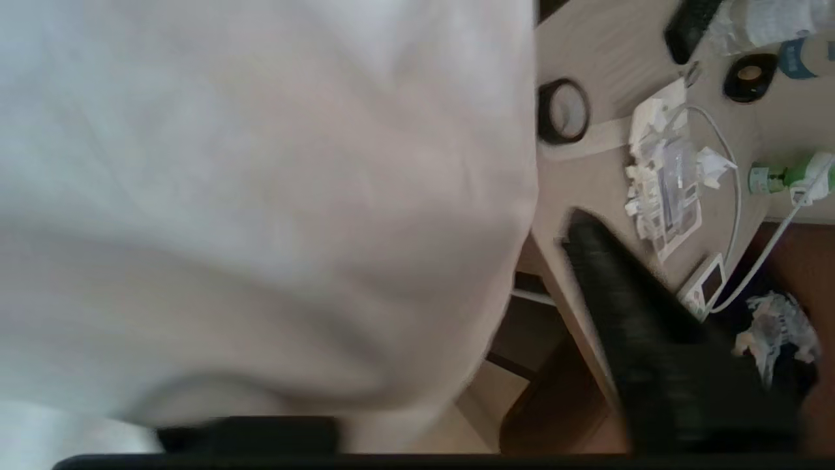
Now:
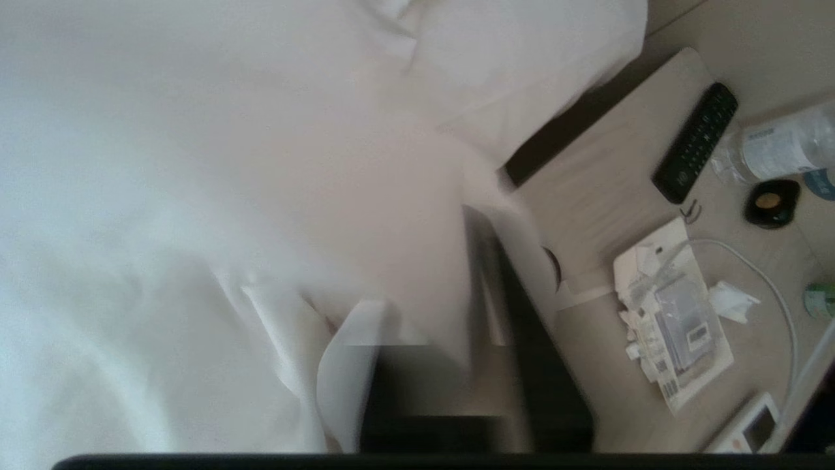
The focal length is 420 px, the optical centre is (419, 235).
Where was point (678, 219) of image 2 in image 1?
[681, 80]
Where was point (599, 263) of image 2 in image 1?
[614, 114]
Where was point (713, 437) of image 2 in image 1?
[679, 288]
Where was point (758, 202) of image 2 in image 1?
[739, 75]
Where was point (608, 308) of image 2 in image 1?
[616, 162]
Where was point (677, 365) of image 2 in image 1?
[668, 221]
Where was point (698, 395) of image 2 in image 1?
[672, 253]
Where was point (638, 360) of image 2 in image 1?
[634, 217]
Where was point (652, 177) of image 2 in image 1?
[665, 31]
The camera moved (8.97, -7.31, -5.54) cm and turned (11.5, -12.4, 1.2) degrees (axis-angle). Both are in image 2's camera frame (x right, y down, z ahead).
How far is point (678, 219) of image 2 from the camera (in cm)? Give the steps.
Match in image 1: (681, 80)
Lens distortion: small
Without the rotation = (681, 80) rotated by (-11.5, 12.4, -1.2) degrees = (804, 145)
Parallax in x = 804 - 678 = 126 px
Pixels from centre = 804 - 419 = 385 px
Depth = (focal length * move right - pixels from centre * move ahead) / parallax = (420 * 8.97 - 385 * (-5.54)) / 126 = (3767.4 - (-2132.9)) / 126 = 5900.3 / 126 = 46.8 cm
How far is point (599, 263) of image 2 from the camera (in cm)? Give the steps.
Match in image 1: (614, 114)
Lens distortion: small
Without the rotation = (614, 114) rotated by (-11.5, 12.4, -1.2) degrees = (726, 186)
Parallax in x = 726 - 599 = 127 px
Pixels from centre = 726 - 419 = 307 px
Depth = (focal length * move right - pixels from centre * move ahead) / parallax = (420 * 8.97 - 307 * (-5.54)) / 127 = (3767.4 - (-1700.78)) / 127 = 5468.18 / 127 = 43.1 cm
